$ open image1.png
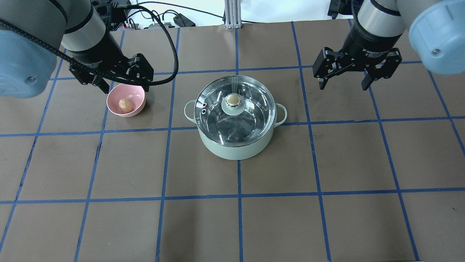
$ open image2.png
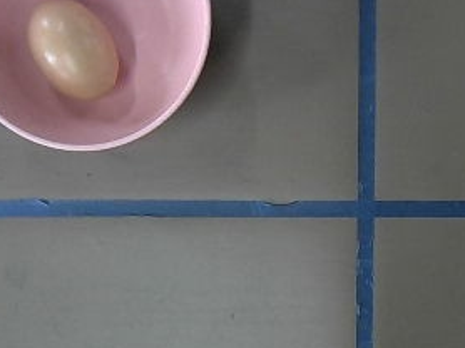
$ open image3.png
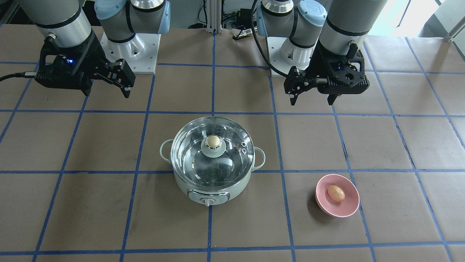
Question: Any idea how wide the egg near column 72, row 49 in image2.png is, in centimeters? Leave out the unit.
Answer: 5.8

